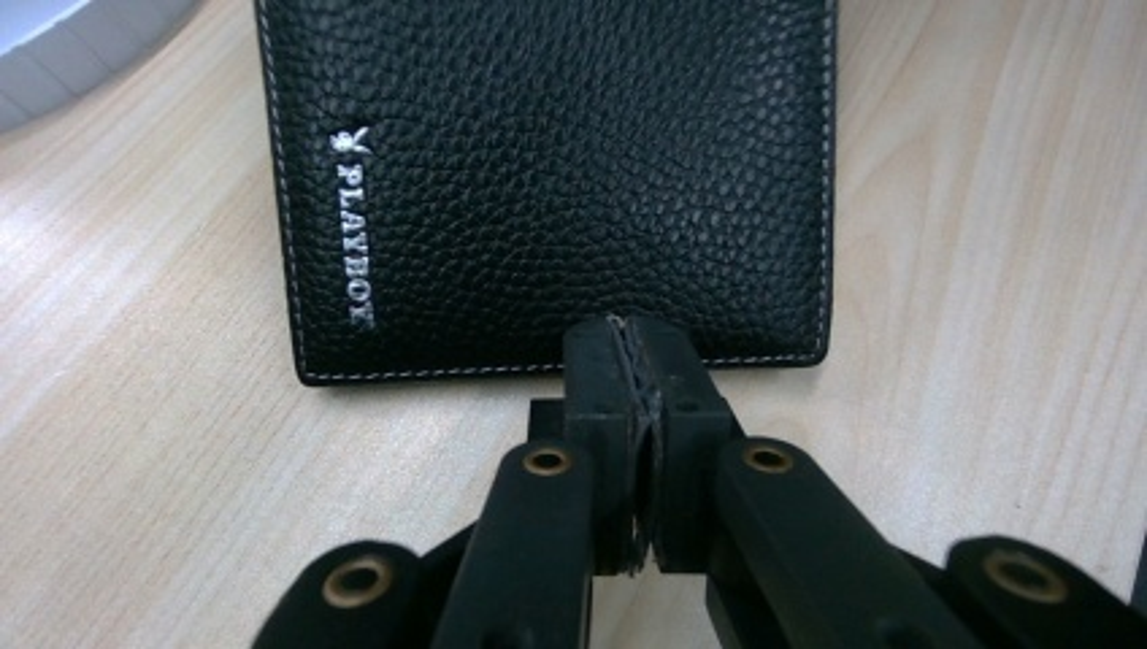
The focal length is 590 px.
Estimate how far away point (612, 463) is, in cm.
7.0
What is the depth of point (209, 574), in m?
0.103
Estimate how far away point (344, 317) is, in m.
0.107
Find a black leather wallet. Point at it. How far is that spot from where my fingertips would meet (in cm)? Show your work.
Where the fingertips would meet: at (623, 363), depth ≈ 11.4 cm
Black leather wallet: at (550, 155), depth ≈ 10.9 cm
Ahead = object depth − fingertip depth = 10.9 − 11.4 = -0.5 cm
Right of the fingertips ≈ -1.4 cm
Down from the fingertips ≈ -3.9 cm
Straight-line distance = √(ahead² + right² + down²) = √((-0.5)² + (-1.4)² + (-3.9)²) = 4.2 cm
